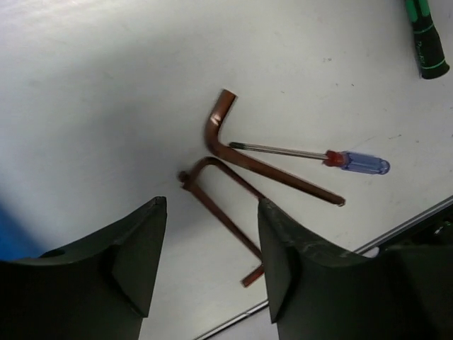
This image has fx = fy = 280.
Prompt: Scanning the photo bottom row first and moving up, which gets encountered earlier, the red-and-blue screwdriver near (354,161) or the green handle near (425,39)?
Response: the red-and-blue screwdriver

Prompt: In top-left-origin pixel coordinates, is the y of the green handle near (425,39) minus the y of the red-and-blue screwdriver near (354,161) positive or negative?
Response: negative

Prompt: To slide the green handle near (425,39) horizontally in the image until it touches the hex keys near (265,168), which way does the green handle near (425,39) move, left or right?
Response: left

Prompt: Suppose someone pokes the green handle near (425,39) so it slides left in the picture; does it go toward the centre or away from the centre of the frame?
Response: toward the centre

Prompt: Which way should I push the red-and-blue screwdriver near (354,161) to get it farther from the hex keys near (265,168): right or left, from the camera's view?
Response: right

